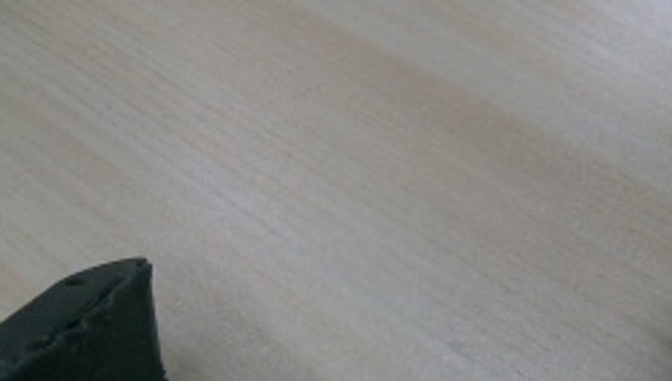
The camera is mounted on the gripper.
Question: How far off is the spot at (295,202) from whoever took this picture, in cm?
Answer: 11.5 cm

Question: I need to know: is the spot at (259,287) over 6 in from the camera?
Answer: no

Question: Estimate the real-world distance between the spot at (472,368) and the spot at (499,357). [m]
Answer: 0.005 m

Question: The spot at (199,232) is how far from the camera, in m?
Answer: 0.113 m

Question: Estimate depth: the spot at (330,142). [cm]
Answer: 12.1 cm

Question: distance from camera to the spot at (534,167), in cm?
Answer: 11.5 cm

